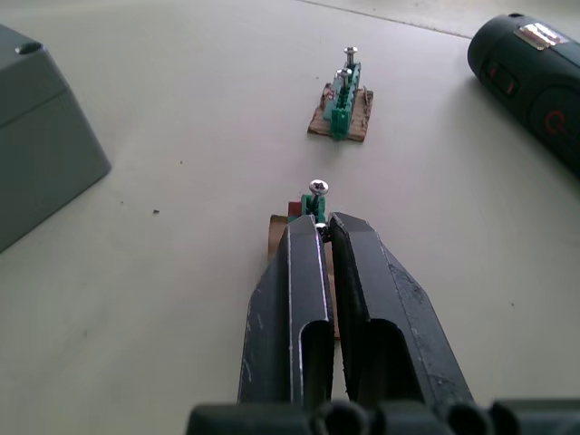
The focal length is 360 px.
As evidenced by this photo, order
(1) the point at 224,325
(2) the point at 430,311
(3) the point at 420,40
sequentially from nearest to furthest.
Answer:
1. (2) the point at 430,311
2. (1) the point at 224,325
3. (3) the point at 420,40

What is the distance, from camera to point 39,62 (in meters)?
0.12

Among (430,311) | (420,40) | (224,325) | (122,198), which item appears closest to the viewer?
(430,311)

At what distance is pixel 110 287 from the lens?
0.13m

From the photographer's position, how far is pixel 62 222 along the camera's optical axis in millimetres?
147

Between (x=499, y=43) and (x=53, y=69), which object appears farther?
(x=499, y=43)

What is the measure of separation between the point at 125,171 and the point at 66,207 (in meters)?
0.03

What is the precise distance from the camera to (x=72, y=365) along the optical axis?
108 millimetres

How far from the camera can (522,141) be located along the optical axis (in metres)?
0.17

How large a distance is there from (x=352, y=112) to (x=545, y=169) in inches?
3.53

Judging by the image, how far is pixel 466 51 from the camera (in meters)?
0.22

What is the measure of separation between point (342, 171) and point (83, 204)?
0.11 meters

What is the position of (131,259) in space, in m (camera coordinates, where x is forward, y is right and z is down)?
(0.133, -0.060, 0.017)

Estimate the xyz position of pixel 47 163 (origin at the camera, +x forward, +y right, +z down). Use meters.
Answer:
(0.134, -0.093, -0.019)

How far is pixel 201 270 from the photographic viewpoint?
0.13m

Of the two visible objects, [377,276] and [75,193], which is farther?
[75,193]

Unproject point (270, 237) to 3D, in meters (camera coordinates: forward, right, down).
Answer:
(0.130, -0.007, 0.009)

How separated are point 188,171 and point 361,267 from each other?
115 millimetres

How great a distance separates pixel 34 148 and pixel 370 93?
0.506 feet

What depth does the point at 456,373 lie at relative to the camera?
0.182 feet

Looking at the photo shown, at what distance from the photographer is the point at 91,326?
116 mm

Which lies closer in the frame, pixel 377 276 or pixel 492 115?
pixel 377 276
